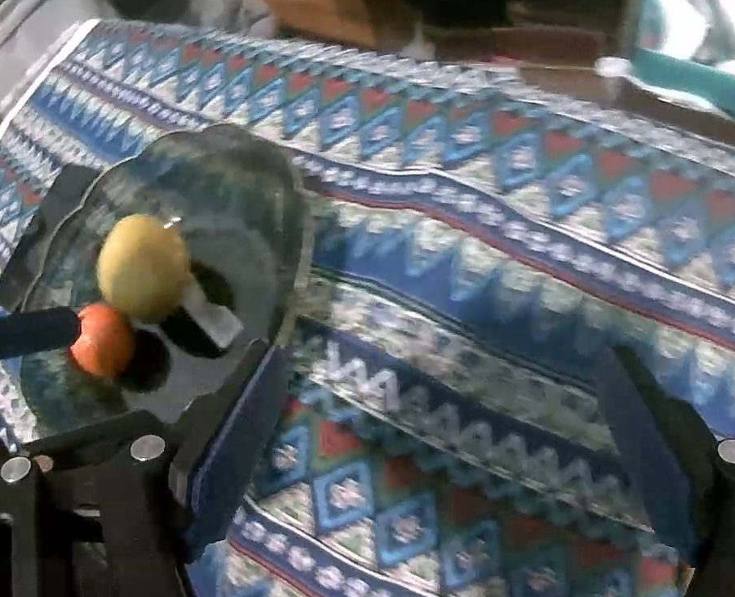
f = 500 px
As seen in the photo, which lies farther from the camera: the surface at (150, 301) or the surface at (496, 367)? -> surface at (150, 301)
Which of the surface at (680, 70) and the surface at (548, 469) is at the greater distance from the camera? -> surface at (680, 70)
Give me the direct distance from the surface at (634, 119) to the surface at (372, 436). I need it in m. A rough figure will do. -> 0.24
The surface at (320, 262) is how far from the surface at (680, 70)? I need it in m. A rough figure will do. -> 0.31
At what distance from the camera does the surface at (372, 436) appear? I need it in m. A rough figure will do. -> 0.24
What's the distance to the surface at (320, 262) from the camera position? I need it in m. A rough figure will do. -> 0.30
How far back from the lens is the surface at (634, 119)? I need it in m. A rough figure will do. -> 0.26
